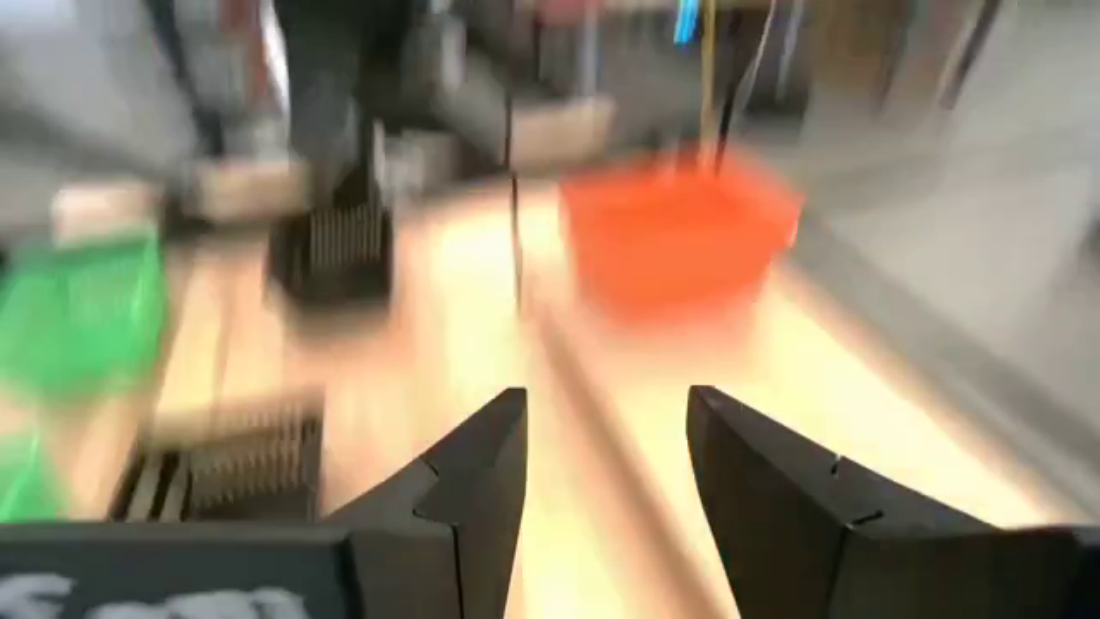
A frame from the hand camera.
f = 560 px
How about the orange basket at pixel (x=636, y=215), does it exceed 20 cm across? No
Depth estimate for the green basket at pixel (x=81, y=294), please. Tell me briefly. The green basket at pixel (x=81, y=294) appears at a camera distance of 52.0 cm.
